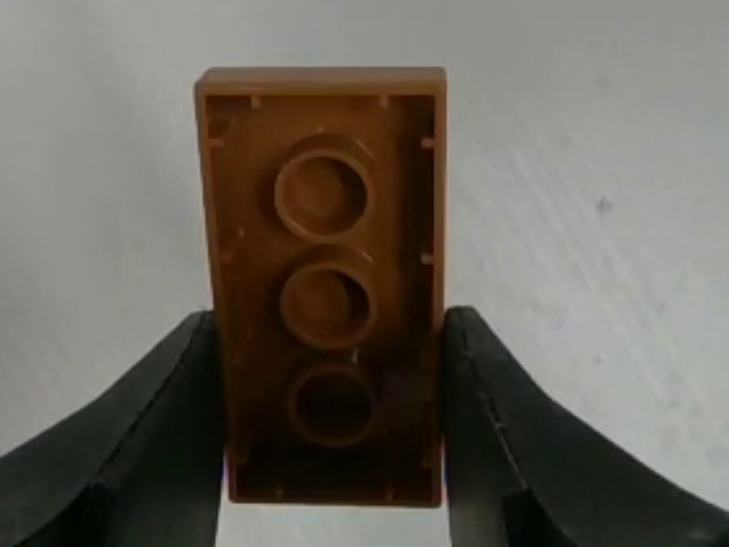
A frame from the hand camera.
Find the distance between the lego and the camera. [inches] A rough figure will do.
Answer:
About 5 in
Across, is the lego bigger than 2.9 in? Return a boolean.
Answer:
False
